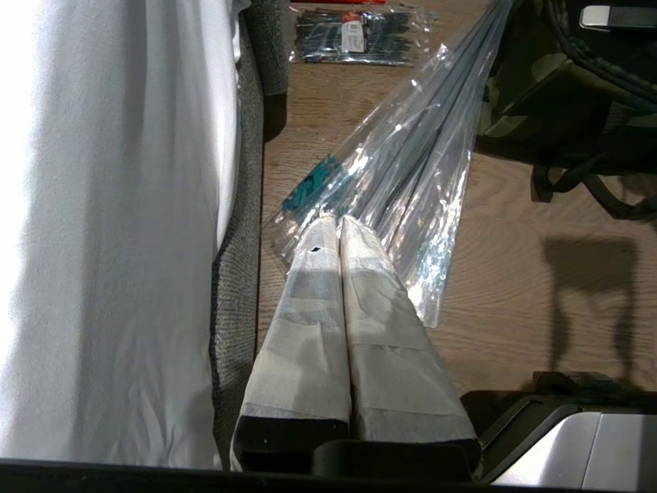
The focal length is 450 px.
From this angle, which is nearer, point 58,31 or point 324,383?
point 324,383

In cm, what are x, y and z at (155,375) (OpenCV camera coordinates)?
(-8.8, 6.5, 22.0)

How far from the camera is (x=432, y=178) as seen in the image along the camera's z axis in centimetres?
68.4

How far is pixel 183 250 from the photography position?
248 millimetres

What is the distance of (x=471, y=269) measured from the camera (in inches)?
27.34

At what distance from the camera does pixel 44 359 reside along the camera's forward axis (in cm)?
13.9

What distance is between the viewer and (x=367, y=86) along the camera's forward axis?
28.90 inches

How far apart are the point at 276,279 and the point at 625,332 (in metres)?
0.53

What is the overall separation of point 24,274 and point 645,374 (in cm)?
81.4

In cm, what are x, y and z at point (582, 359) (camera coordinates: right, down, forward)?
(37.3, 16.8, 69.1)

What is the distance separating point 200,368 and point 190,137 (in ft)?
0.49

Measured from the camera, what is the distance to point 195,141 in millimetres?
258

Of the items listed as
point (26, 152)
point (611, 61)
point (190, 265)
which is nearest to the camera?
point (26, 152)

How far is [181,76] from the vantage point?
233mm

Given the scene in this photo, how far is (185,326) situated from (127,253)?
9.4 centimetres

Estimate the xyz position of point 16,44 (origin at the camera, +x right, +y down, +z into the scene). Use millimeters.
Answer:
(-94, -61, 128)

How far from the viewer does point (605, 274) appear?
70.8 cm

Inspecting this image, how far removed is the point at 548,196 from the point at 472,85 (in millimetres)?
206

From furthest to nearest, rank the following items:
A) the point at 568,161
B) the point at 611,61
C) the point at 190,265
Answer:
the point at 568,161
the point at 611,61
the point at 190,265

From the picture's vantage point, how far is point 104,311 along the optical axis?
168 mm

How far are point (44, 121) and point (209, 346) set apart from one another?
0.737 feet

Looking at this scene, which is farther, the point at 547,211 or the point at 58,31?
the point at 547,211

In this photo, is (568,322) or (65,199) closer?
(65,199)
